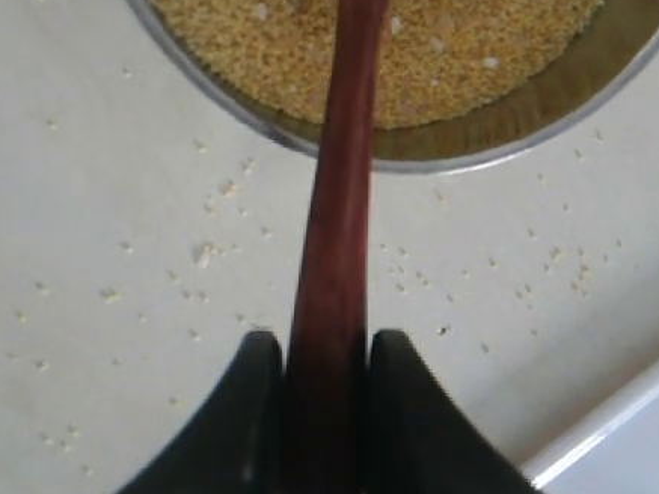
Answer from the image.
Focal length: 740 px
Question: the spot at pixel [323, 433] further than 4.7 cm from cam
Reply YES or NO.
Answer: YES

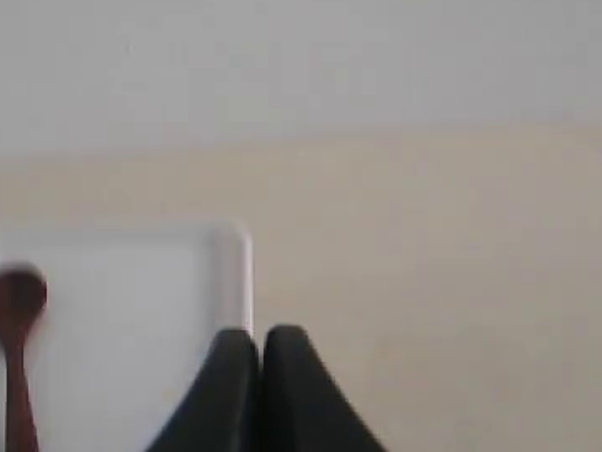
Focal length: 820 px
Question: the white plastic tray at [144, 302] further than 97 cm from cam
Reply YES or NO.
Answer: NO

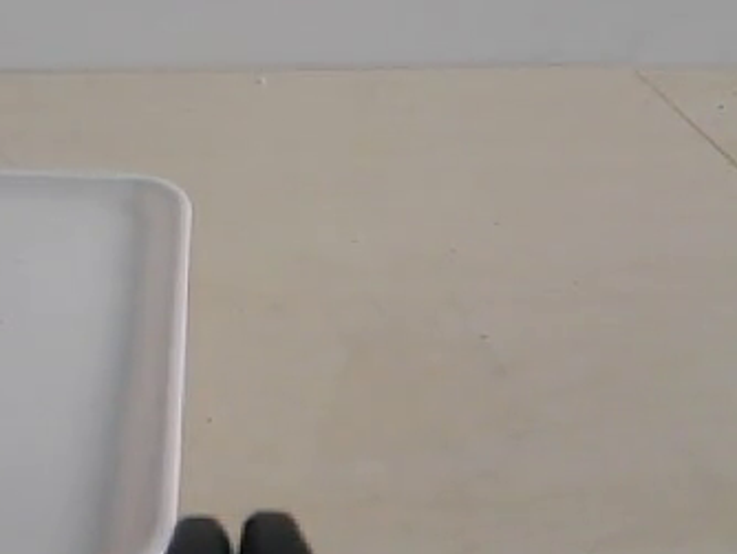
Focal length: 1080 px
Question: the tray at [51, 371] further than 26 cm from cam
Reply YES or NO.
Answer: YES

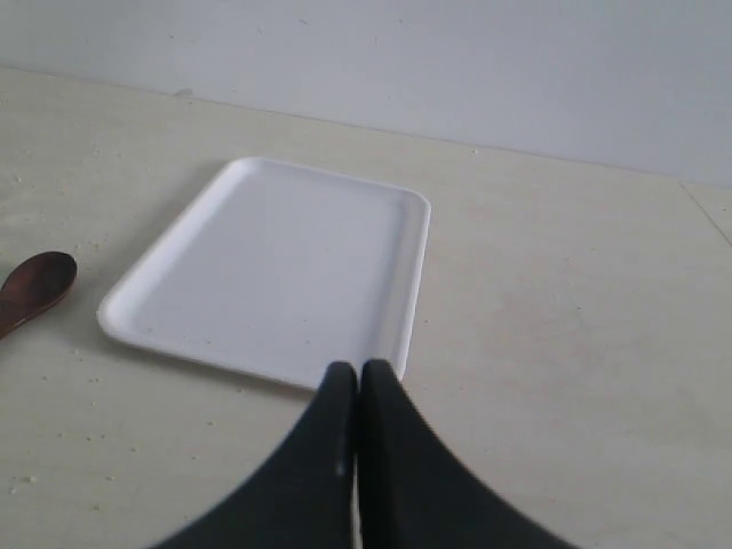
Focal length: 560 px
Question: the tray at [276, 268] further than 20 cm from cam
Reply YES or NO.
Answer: YES

